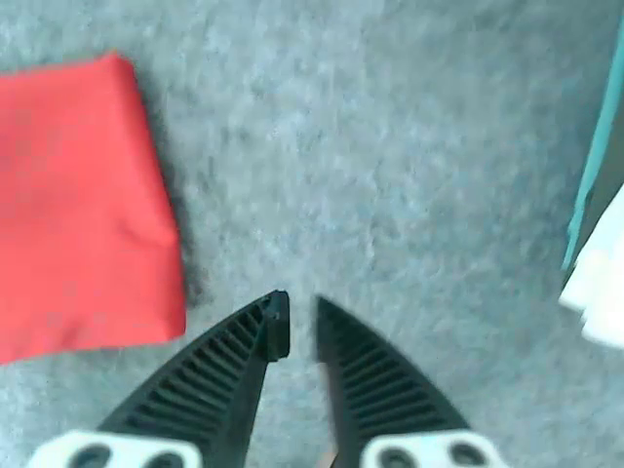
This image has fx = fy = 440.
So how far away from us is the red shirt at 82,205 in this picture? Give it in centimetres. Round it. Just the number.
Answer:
23
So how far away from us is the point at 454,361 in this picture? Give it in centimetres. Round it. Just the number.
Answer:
26
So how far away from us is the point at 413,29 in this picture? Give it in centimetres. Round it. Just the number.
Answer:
22
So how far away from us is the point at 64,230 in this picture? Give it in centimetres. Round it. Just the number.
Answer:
23
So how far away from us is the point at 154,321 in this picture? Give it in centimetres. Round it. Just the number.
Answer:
24
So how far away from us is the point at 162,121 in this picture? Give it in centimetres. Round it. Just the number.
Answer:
24
